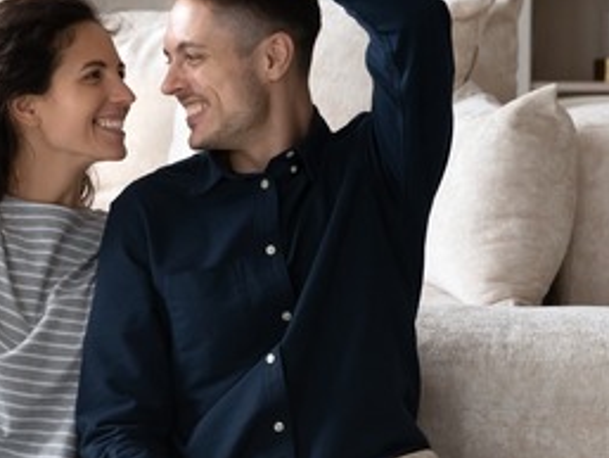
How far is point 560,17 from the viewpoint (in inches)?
230

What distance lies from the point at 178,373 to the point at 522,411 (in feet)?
1.36

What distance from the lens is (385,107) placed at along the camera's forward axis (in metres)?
2.37

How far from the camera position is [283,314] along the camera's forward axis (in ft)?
7.67

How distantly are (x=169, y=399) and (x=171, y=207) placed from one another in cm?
21

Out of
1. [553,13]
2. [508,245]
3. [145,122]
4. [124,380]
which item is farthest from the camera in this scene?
[553,13]

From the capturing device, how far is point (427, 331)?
2.53 metres

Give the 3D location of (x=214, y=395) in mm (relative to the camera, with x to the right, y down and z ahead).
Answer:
(-97, 179, 2333)

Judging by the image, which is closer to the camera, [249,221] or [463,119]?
[249,221]

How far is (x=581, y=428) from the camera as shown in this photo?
8.20ft

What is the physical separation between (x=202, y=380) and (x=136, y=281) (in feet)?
0.43

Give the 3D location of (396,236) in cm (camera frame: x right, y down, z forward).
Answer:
(10, 1, 238)

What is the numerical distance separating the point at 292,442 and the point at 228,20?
46 cm

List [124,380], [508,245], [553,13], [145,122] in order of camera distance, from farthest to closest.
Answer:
[553,13]
[145,122]
[508,245]
[124,380]

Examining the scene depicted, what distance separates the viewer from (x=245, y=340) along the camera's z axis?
2.33 metres

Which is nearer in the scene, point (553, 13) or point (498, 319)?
point (498, 319)

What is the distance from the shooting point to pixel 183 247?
7.75 feet

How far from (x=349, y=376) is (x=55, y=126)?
445mm

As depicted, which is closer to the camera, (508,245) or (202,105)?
(202,105)

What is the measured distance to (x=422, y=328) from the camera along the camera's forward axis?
8.32 feet

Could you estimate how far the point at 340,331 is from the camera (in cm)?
233

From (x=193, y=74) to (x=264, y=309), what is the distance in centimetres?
27

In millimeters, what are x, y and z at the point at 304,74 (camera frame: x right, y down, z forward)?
(0, -172, 2426)
